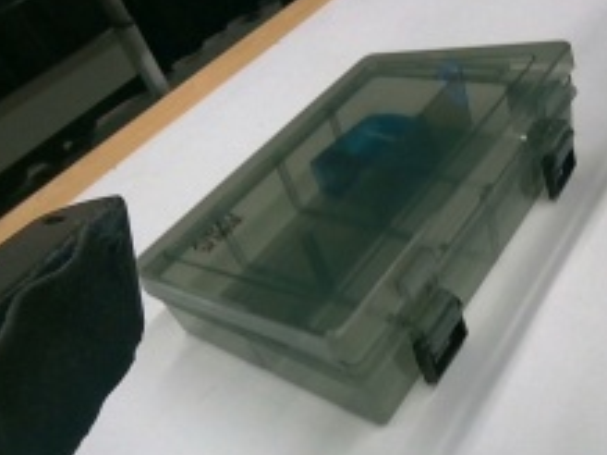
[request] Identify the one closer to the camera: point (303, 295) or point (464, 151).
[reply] point (303, 295)
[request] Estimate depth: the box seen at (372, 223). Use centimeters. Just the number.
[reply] 30.2
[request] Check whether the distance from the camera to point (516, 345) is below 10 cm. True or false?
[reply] false
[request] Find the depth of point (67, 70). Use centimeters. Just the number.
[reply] 183.2
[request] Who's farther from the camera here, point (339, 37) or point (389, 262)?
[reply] point (339, 37)
